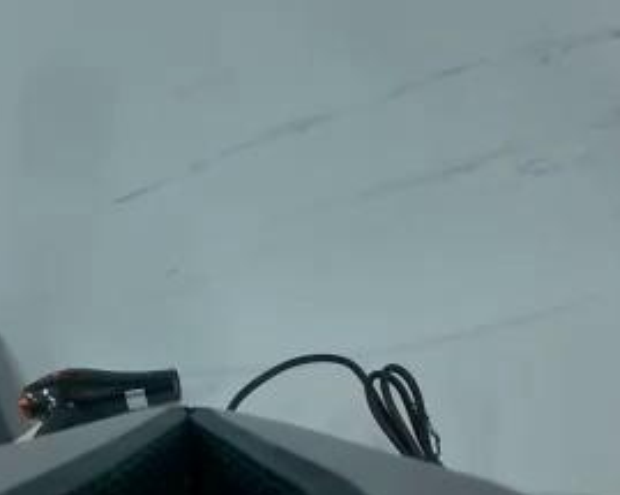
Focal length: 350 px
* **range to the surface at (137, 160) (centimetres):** 46.1
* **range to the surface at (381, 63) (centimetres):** 40.9
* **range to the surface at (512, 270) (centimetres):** 43.8
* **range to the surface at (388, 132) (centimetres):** 42.4
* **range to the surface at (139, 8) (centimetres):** 41.5
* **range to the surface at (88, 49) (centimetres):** 43.3
